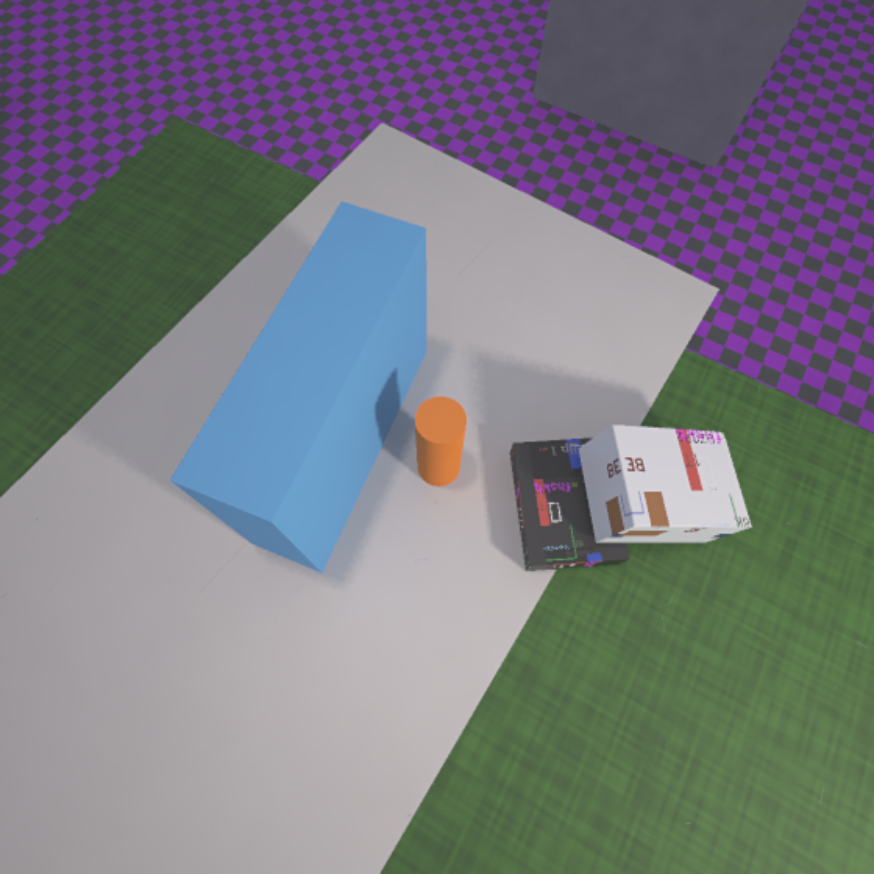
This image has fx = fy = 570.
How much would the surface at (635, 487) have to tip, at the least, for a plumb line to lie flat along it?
Approximately 74 deg.

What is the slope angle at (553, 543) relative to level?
Approximately 0 deg.

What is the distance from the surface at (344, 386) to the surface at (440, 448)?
Approximately 7 cm.

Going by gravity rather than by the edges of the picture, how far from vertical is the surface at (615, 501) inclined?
Approximately 17 deg.

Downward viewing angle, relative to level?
Approximately 67 deg.

